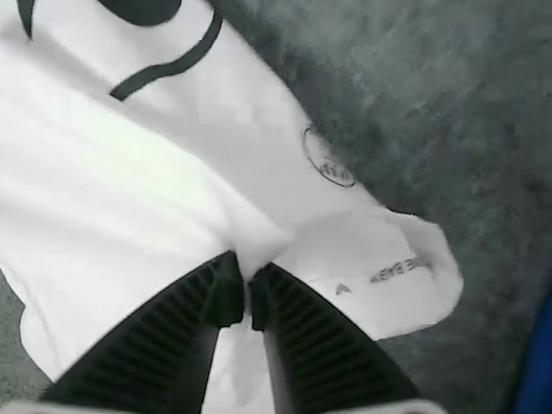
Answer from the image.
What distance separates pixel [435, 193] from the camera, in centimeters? Approx. 20 centimeters
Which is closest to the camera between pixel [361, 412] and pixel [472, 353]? Pixel [361, 412]
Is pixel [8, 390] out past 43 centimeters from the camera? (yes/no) No
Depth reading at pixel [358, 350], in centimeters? Approx. 10 centimeters
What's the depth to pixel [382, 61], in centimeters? Approx. 18 centimeters
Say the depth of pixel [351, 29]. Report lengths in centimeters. Approx. 18 centimeters
